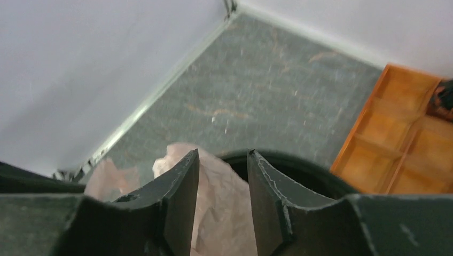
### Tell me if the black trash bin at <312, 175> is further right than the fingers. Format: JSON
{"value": true}

